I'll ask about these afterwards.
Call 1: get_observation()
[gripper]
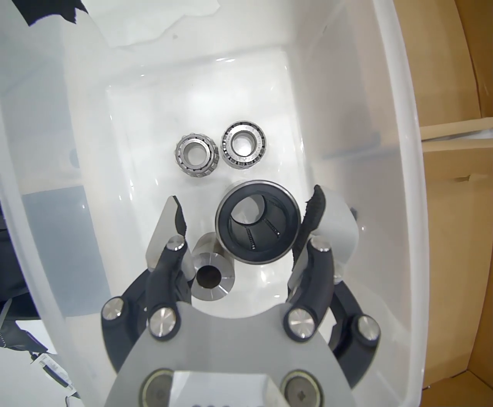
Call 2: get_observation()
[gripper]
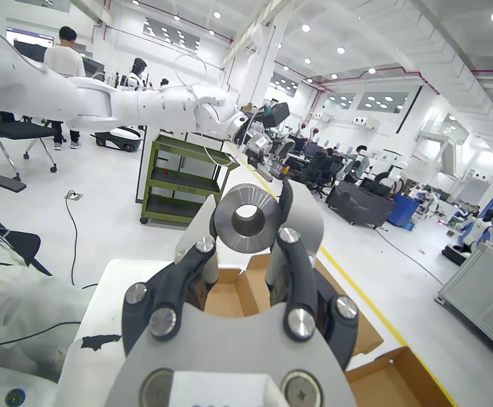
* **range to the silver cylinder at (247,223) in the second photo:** 4.6 inches
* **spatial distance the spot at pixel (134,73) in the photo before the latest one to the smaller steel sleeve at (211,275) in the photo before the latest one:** 7.3 inches
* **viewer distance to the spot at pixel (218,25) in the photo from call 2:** 216.9 inches
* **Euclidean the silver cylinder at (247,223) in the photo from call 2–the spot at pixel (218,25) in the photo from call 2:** 300.0 inches
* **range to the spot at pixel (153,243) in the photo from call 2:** 57.2 inches
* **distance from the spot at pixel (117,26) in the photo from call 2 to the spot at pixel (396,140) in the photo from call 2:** 354.8 inches
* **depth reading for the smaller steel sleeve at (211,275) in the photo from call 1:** 5.1 inches
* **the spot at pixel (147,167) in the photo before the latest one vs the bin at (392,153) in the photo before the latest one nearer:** The bin at (392,153) in the photo before the latest one
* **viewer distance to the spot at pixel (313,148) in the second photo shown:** 146.9 inches
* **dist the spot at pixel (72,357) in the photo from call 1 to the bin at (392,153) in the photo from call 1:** 7.4 inches
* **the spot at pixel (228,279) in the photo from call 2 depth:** 24.1 inches
